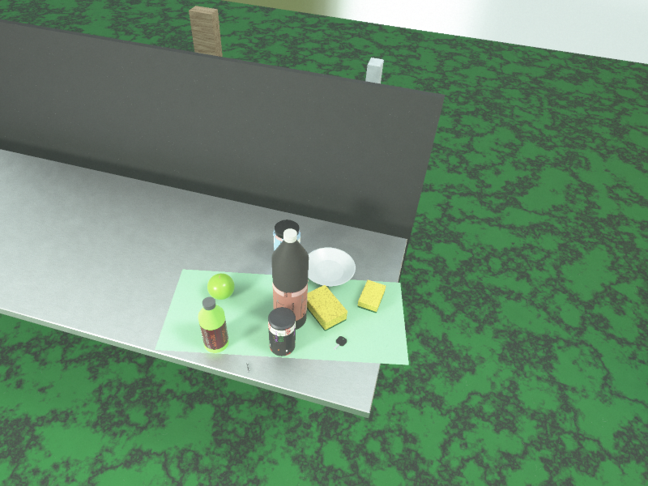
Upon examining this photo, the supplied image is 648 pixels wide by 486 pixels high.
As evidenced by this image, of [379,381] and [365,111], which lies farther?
[379,381]

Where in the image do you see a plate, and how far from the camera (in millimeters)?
(330,266), 1406 millimeters

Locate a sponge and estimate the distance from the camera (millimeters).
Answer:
[371,296], 1299 millimeters

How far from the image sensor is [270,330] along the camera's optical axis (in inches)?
44.10

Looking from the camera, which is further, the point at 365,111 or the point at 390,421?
the point at 390,421

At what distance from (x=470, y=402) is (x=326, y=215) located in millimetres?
1000

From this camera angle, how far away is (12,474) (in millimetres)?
1663

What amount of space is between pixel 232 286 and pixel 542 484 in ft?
4.519

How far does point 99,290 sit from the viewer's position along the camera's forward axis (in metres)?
1.305

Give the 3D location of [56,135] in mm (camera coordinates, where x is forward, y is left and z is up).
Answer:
(1801, 1026, 411)

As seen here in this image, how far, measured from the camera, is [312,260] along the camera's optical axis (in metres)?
1.410

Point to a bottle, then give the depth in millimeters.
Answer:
(213, 326), 1105 millimeters

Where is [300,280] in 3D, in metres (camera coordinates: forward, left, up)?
(1.112, 0.057, -0.089)

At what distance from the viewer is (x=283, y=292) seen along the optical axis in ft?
3.722

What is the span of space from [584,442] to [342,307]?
1297 mm

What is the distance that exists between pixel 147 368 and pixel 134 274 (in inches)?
31.33

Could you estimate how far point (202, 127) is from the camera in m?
1.587

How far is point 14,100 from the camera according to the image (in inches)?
68.43

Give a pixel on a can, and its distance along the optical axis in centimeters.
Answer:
(282,331), 110.6 centimeters

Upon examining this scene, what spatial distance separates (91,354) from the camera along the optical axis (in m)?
2.020

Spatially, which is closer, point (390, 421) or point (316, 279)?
point (316, 279)
